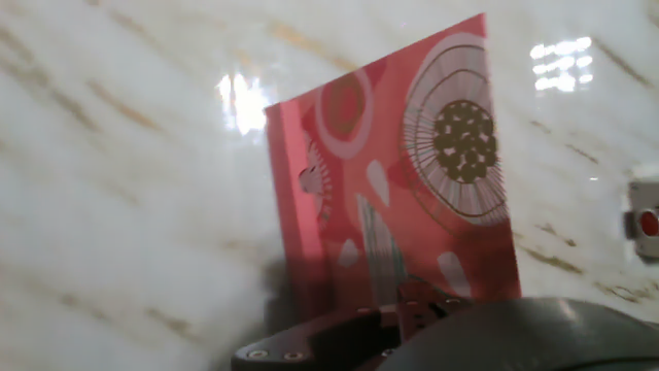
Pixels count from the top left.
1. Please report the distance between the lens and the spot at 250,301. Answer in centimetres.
41.6 centimetres
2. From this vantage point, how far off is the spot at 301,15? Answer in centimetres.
41.3 centimetres
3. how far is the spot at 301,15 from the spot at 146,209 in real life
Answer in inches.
8.5 inches
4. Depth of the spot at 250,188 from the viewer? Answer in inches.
16.3 inches
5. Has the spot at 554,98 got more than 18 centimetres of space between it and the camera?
Yes
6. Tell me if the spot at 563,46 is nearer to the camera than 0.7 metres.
Yes
